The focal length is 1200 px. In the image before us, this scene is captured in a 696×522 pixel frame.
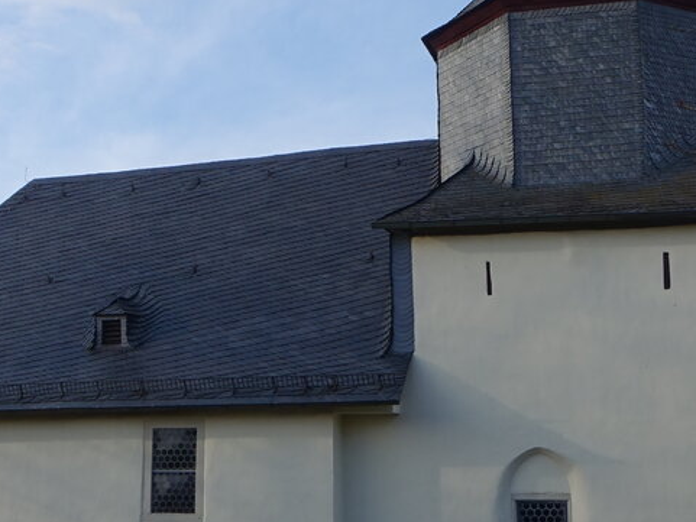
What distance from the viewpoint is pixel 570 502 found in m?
15.4

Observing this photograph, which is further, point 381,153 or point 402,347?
point 381,153

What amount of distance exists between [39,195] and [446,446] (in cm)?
1016

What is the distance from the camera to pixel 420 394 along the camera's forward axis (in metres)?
15.9

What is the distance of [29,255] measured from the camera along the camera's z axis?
808 inches

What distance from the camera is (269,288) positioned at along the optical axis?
17.9 meters

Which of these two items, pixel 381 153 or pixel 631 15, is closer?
pixel 631 15

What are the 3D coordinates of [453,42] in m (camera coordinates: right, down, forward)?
(1.59, -3.30, 18.11)

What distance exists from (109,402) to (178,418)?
3.21 ft

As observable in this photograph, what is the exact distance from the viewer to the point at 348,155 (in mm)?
20415

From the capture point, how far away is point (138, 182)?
21.6 meters

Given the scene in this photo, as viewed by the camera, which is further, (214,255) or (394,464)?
(214,255)

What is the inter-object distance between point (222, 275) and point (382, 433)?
406cm

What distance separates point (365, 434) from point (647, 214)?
4657 mm

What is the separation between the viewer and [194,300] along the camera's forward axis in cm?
1814

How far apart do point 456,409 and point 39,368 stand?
244 inches

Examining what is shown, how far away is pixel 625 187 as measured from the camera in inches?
631

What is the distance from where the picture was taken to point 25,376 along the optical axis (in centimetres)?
1744

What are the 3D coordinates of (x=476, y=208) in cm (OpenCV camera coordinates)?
(172, -70, 1615)

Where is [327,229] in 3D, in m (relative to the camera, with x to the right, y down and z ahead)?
(-0.32, -0.51, 18.88)

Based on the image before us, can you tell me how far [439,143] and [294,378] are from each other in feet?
16.5
